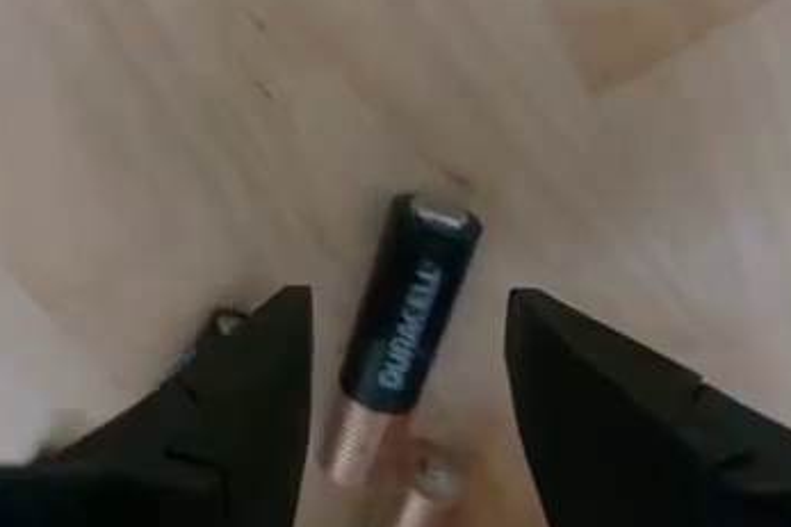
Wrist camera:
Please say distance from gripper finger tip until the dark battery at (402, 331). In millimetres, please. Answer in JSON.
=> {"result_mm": 5}
